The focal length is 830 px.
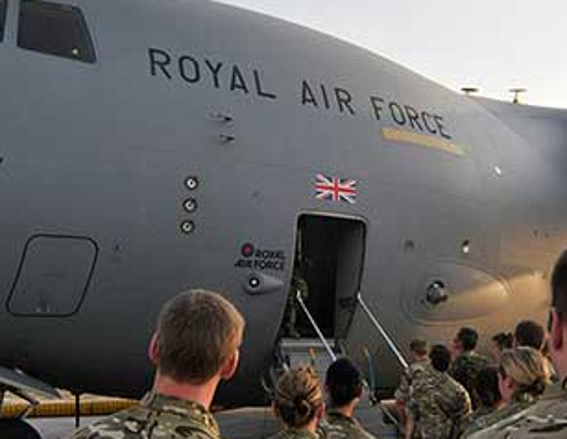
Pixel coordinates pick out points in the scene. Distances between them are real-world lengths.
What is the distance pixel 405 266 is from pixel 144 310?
2.79m

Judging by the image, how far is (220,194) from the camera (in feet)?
22.7

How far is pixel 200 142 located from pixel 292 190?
0.99 meters

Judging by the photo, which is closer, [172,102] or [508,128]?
[172,102]

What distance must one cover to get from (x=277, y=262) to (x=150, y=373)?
57.8 inches

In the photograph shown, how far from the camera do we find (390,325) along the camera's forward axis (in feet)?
26.9

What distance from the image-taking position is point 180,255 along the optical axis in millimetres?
6677

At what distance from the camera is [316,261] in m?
8.37

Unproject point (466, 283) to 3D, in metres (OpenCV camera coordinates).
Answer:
(1.87, 0.67, 8.83)

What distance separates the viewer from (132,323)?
6.63 meters

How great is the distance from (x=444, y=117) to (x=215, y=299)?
7.28 m

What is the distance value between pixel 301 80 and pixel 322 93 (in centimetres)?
24

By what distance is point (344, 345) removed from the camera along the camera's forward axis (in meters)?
7.92

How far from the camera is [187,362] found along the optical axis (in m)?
2.14

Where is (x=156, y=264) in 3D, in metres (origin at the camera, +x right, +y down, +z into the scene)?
(-1.02, 0.36, 6.58)

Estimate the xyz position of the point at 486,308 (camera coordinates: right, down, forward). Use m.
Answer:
(2.13, 0.96, 9.07)

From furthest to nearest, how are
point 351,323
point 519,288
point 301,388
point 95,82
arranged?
point 519,288
point 351,323
point 95,82
point 301,388

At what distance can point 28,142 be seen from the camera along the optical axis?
6048 millimetres

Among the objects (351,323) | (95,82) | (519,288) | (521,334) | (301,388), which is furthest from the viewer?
(519,288)

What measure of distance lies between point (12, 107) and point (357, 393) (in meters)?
3.65

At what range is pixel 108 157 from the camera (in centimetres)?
639

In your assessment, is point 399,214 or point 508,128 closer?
point 399,214
